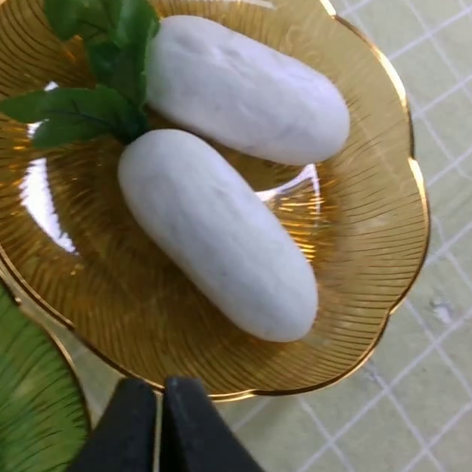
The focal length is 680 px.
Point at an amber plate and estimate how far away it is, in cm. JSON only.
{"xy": [78, 253], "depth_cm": 33.5}
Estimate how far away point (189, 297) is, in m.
0.35
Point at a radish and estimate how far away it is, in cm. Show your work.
Location: (232, 89)
Opposite edges: (224, 144), (268, 47)
Apparent size = sqrt((268 - 224)**2 + (144 - 47)**2) = 107 px
Actual size ~ 5.3 cm
Depth = focal length * actual size / apparent size = 680 * 5.3 / 107 = 33.7 cm
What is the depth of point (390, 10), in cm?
45.5
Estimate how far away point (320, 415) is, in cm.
36.7
